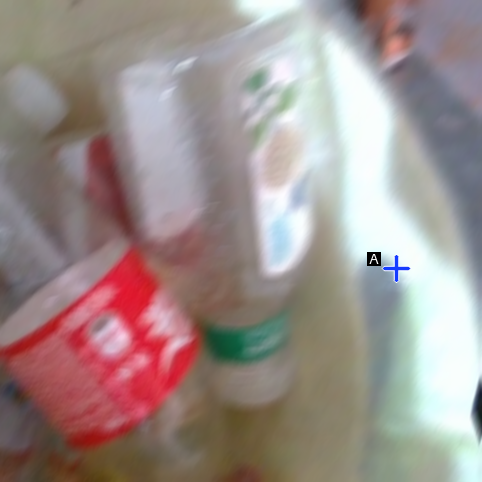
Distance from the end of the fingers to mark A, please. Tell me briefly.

The distance from the fingertips to mark A is 123 millimetres.

